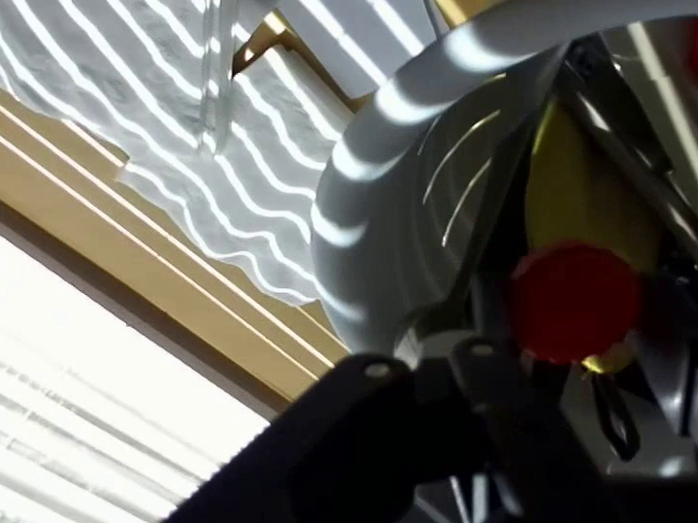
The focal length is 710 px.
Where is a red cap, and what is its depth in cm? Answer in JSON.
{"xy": [572, 294], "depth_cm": 15.5}
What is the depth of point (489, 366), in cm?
12.1
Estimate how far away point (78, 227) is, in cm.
51.6
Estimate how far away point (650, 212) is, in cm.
28.5
